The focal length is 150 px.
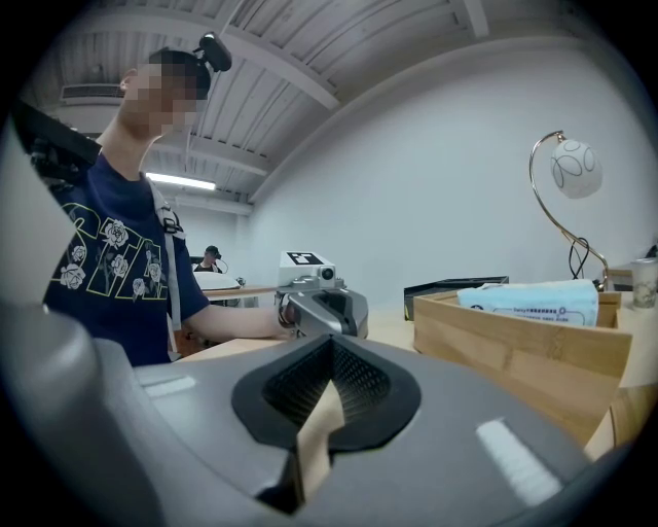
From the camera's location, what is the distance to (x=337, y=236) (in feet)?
4.541

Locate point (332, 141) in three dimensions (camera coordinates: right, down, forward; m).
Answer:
(0.018, -1.294, 1.419)

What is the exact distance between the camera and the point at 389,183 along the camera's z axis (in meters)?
1.024

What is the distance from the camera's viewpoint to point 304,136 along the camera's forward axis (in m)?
1.649

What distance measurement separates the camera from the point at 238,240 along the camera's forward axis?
3.326 m

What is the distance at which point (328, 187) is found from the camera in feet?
4.784

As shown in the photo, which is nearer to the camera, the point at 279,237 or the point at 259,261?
the point at 279,237

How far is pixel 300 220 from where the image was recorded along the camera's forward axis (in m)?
1.781

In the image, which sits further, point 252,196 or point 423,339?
point 252,196

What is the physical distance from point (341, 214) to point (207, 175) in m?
3.088

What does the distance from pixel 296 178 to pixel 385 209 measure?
1.368 metres

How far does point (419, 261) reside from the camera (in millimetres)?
903

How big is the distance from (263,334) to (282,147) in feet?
8.830

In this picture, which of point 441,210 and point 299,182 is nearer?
point 441,210

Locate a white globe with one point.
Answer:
[568, 170]

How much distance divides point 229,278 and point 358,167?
1612mm

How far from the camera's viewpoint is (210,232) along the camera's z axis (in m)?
3.006

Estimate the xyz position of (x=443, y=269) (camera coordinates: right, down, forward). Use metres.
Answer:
(0.665, 0.039, 0.802)
